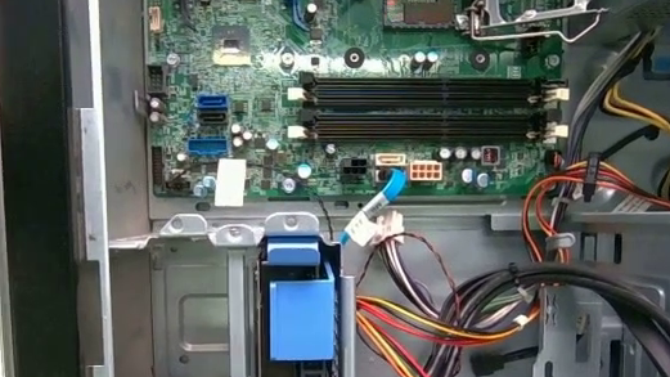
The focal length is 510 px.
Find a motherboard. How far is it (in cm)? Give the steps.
Position in the image: (324, 64)
Endpoints: (148, 70), (560, 70)
Apparent size = 560 − 148 = 412 px
Actual size ≈ 24.3 cm
Depth = focal length × actual size ÷ apparent size = 510 × 24.3 ÷ 412 = 30.1 cm
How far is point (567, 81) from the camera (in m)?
0.288
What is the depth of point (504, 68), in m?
0.301
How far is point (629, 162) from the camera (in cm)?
32.0
